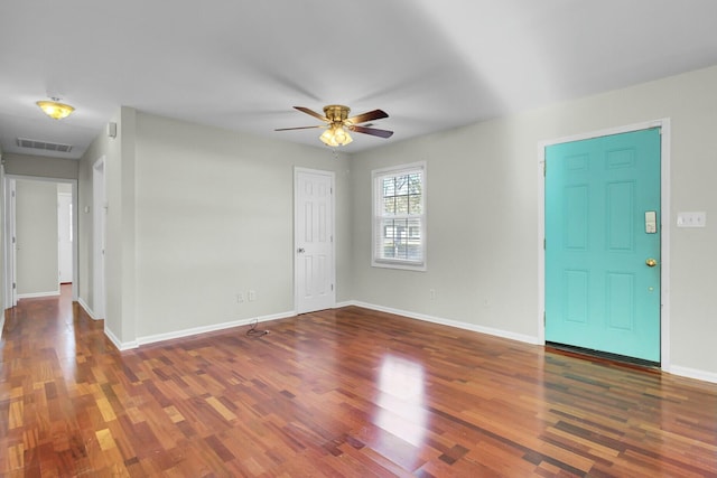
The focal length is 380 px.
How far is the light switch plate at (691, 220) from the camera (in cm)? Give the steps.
Opposite edges: (676, 220), (706, 219)
Physical span: about 24.3 cm
Span in the image = sqrt((706 - 676)^2 + (220 - 219)^2) = 30 px
Depth = focal length * physical span / span in the image = 380 * 24.3 / 30 = 307.8 cm
